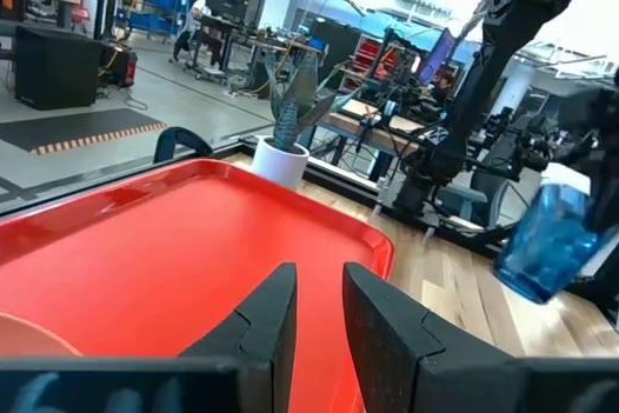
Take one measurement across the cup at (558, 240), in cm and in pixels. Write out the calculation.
Actual span ≈ 14.1 cm
Edge pixels: (528, 298), (590, 183)
Apparent span = √((590 - 528)² + (298 - 183)²) = 131 px
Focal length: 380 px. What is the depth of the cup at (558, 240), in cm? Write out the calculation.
Distance = focal length × actual span / apparent span = 380 × 14.1 / 131 = 40.9 cm
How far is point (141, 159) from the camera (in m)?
2.82
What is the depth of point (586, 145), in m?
0.42
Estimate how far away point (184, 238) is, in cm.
45.7
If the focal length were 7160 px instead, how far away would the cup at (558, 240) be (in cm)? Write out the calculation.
Distance = focal length × actual span / apparent span = 7160 × 14.1 / 131 = 770.7 cm
